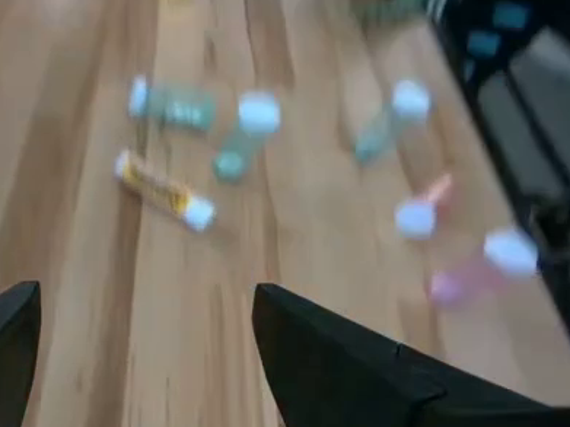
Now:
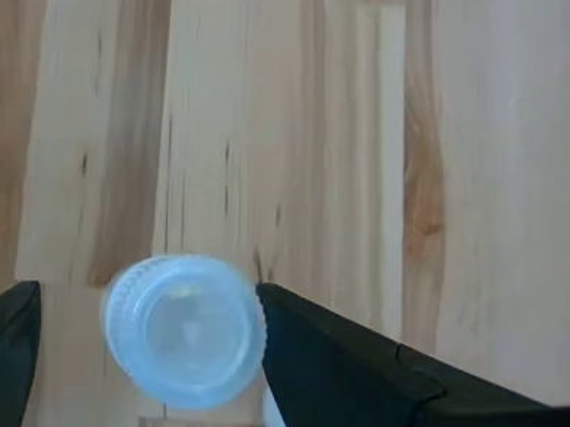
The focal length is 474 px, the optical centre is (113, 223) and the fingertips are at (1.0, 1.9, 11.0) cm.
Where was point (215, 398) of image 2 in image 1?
out of view
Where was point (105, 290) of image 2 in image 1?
out of view
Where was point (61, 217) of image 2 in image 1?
[63, 418]
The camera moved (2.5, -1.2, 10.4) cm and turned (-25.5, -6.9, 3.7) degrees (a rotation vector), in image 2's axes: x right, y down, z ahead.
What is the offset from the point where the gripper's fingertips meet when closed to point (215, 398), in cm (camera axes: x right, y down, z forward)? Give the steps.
Same point in image 1: out of view, so can't triangulate
Depth: about 11.4 cm
Right of the camera = (x - centre x) * depth / focal length = (215 - 113) * 11.4 / 474 = 2.5 cm
Down from the camera = (y - centre y) * depth / focal length = (398 - 223) * 11.4 / 474 = 4.2 cm
From the fingertips = (right, down, depth) - fingertips = (2.5, 4.2, 11.4) - (1.0, 1.9, 11.0) = (1.5, 2.3, 0.4) cm
Would the fingertips close on that exact spot? no
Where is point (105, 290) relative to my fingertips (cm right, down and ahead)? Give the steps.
Same point in image 1: out of view, so can't triangulate
Depth: about 15.8 cm
Right of the camera = (x - centre x) * depth / focal length = (105 - 113) * 15.8 / 474 = -0.3 cm
Down from the camera = (y - centre y) * depth / focal length = (290 - 223) * 15.8 / 474 = 2.2 cm
From the fingertips = (right, down, depth) - fingertips = (-0.3, 2.2, 15.8) - (1.0, 1.9, 11.0) = (-1.3, 0.3, 4.8) cm
Would the fingertips close on that exact spot? no
